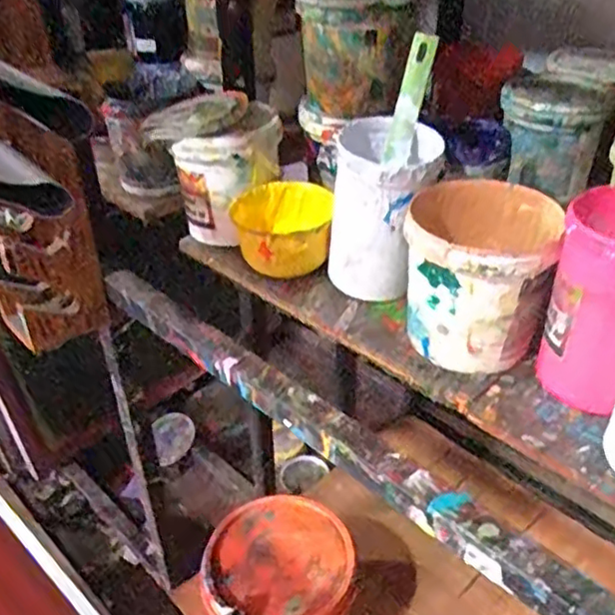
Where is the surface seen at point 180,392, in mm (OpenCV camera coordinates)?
(-265, 178, 1366)

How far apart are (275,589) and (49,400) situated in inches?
22.89

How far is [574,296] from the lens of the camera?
0.472m

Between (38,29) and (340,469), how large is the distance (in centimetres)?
89.6

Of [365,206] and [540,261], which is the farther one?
[365,206]

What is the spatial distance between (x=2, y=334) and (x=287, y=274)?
26.71 inches

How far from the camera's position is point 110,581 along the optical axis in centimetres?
112.6

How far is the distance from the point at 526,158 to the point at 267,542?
623 mm

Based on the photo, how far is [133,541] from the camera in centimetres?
116.0

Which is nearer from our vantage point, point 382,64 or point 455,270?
point 455,270

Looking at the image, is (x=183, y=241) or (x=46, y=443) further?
(x=46, y=443)

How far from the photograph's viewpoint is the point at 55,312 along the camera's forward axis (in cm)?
71.5

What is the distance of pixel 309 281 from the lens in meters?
0.656

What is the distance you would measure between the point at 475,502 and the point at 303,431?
14.8 centimetres

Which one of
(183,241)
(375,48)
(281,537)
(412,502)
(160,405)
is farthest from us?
(160,405)

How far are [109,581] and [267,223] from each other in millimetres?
760

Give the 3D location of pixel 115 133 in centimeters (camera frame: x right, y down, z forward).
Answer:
(-23.5, -21.3, 80.5)

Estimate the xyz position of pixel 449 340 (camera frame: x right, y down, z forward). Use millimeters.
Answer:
(117, 27, 538)

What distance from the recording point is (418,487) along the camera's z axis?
475 millimetres

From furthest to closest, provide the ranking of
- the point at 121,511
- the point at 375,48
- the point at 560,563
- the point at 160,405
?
the point at 160,405 → the point at 121,511 → the point at 375,48 → the point at 560,563

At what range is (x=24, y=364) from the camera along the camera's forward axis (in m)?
1.158

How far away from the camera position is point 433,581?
104.7cm

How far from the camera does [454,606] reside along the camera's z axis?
1009mm
